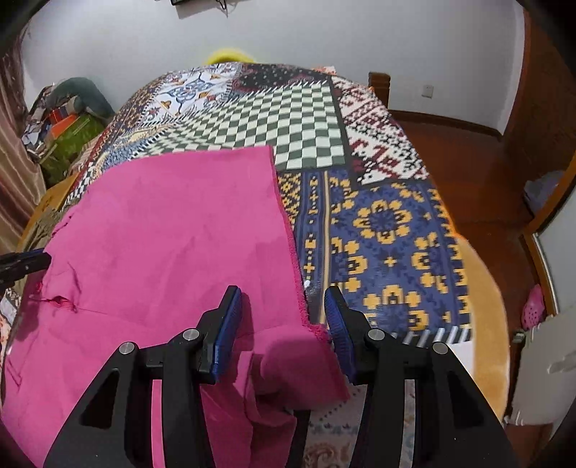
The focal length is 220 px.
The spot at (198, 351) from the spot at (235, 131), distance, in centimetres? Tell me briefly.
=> Straight-line distance, the spot at (198, 351) to the spot at (235, 131): 27.9 centimetres.
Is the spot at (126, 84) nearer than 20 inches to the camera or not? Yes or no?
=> no
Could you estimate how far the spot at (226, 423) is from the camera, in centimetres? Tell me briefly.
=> Along the camera's viewing axis, the spot at (226, 423) is 7.1 centimetres out.
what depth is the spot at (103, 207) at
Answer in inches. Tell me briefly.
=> Relative to the camera, the spot at (103, 207) sits at a depth of 7.0 inches.
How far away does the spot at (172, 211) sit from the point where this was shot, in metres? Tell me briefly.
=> The range from the camera to the spot at (172, 211) is 0.175 metres.
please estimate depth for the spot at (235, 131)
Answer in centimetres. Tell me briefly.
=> The camera is separated from the spot at (235, 131) by 27.4 centimetres.
